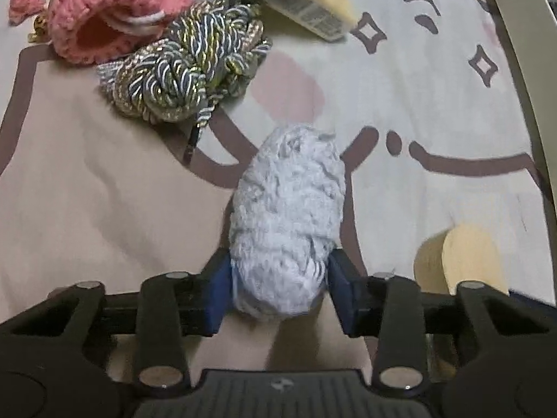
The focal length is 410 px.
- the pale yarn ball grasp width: 4 cm.
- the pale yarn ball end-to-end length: 7 cm.
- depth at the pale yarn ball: 14 cm.
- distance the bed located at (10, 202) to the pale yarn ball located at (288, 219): 12 cm.
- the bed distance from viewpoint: 15 cm.
